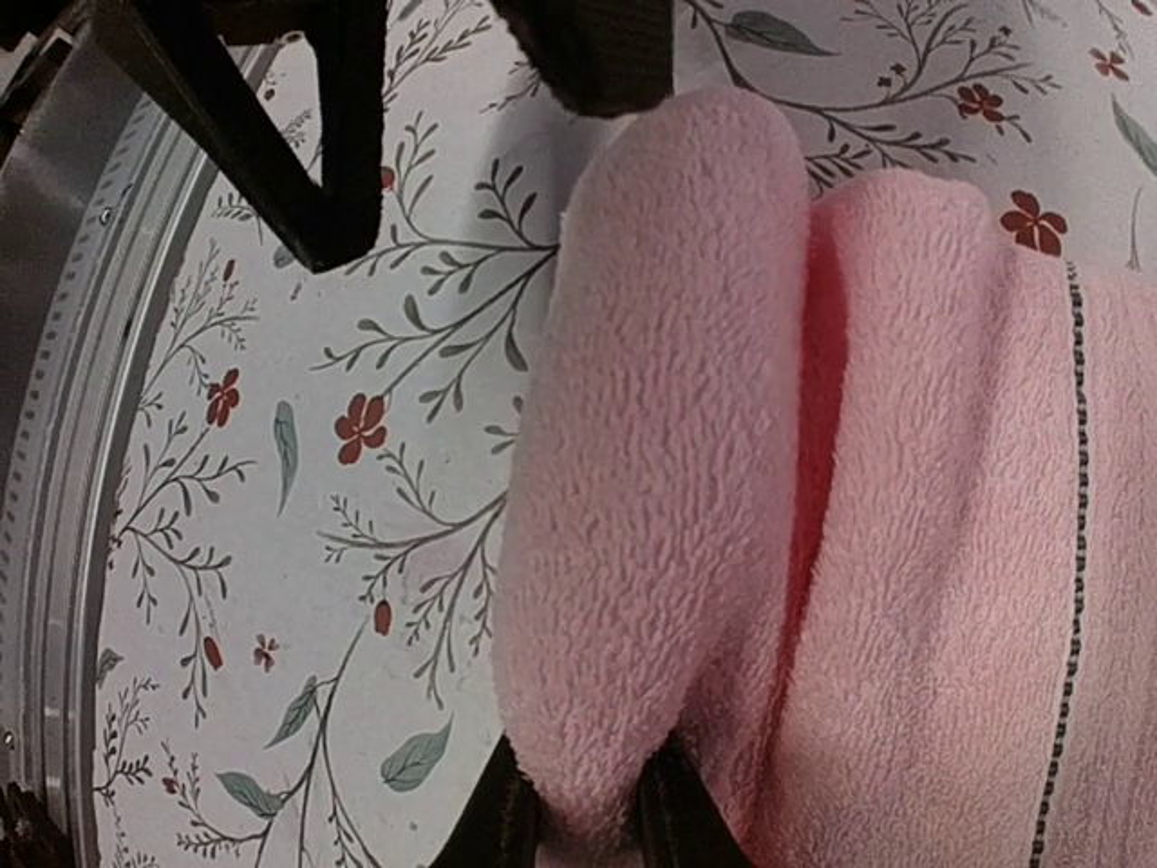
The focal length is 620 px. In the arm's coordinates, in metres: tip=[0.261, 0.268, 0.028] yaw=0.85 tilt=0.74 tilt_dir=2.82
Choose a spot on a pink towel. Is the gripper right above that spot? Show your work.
Pink towel: at (834, 492)
Where the gripper would land: (589, 746)
Error right in the image ~ 0.041 m
Error up in the image ~ 0.040 m
Image right, in the arm's axes = (cos(yaw), sin(yaw)) = (cos(0.85), sin(0.85)) = (0.660, 0.751)
Image up, in the arm's axes = (-sin(yaw), cos(yaw)) = (-0.751, 0.660)
Move = error right * image right + error up * image up = 0.041 * (0.660, 0.751) + 0.040 * (-0.751, 0.660) = (-0.003, 0.057) m
Target = tip + move = (0.261, 0.268) + (-0.003, 0.057) = (0.258, 0.325) m
Length of the move = sqrt((-0.003)**2 + 0.057**2) = 0.057 m
Lined up (within 0.02 m)? 0.057 >= 0.02, so no
